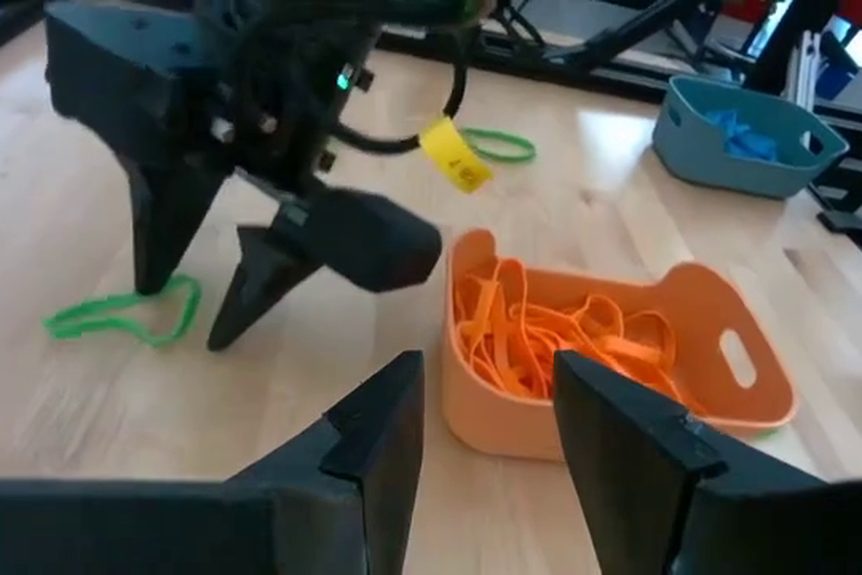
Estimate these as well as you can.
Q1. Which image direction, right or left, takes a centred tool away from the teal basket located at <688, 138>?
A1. Left.

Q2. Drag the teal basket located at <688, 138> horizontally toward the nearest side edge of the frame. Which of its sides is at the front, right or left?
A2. Right.

